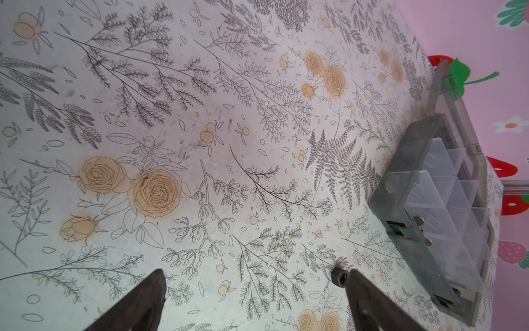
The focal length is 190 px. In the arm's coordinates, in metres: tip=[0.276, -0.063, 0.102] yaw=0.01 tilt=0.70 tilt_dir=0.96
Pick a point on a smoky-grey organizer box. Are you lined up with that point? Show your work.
Smoky-grey organizer box: at (428, 199)
Going straight down, the gripper lands at: (210, 238)
Error right in the picture ≈ 0.311 m
Error up in the picture ≈ 0.030 m
Picture right, in the arm's axes = (cos(yaw), sin(yaw)) = (cos(0.01), sin(0.01)) = (1.000, 0.010)
Picture up, in the arm's axes = (-sin(yaw), cos(yaw)) = (-0.010, 1.000)
Move = error right · picture right + error up · picture up = 0.311 · (1.000, 0.010) + 0.030 · (-0.010, 1.000) = (0.311, 0.033) m
Target = tip + move = (0.276, -0.063) + (0.311, 0.033) = (0.587, -0.030) m
Distance to move = √(0.311² + 0.033²) = 0.313 m
Lined up (within 0.02 m)? 0.313 ≥ 0.02, so no
